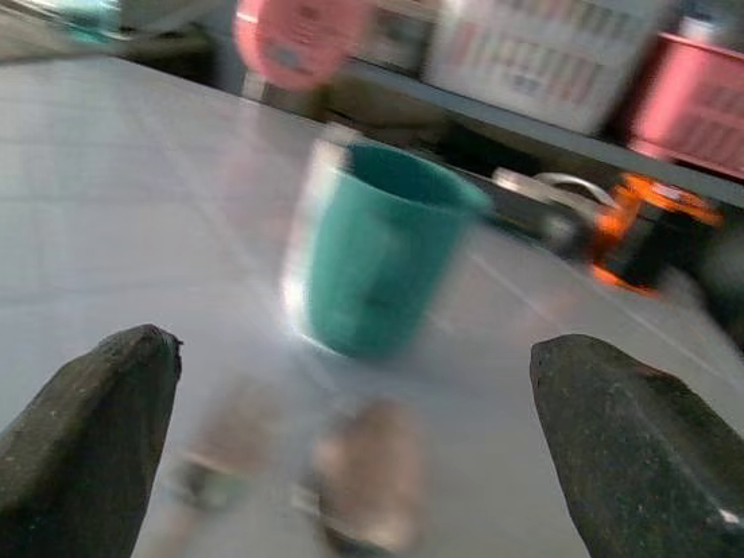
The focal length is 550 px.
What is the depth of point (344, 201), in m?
0.233
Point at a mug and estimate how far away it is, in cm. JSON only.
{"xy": [386, 216], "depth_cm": 22.4}
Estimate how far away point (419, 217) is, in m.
0.223
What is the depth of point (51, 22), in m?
0.814
